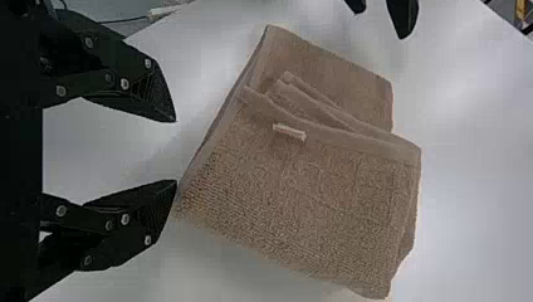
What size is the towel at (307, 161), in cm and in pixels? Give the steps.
Actual size ≈ 20.2 cm
Edge pixels: (217, 117), (415, 214)
Size in the image = √((415 − 217)² + (214 − 117)²) = 220 px
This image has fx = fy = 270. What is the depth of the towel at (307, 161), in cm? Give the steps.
Depth = focal length × actual size / size in the image = 270 × 20.2 / 220 = 24.8 cm
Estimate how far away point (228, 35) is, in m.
0.308
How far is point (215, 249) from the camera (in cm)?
20.7
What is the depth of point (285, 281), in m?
0.216
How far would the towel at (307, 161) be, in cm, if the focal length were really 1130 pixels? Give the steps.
Depth = focal length × actual size / size in the image = 1130 × 20.2 / 220 = 103.8 cm
